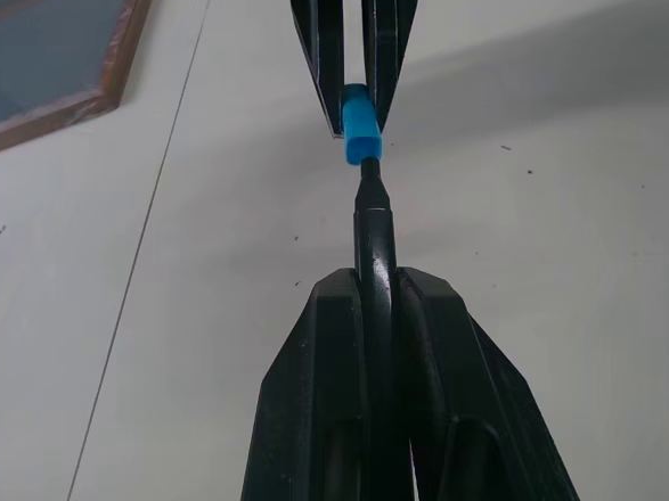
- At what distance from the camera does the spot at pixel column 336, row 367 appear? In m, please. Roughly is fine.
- Maybe 0.06 meters.
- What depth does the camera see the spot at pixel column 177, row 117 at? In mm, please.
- 335 millimeters or so.
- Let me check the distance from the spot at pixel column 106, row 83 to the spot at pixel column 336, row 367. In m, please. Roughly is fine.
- Best guess: 0.38 meters.
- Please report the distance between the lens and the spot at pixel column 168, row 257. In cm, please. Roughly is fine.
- 26 centimeters, roughly.
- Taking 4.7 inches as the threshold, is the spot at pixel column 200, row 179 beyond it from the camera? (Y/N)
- Y
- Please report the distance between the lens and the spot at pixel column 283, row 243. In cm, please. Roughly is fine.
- 24 centimeters from the camera.
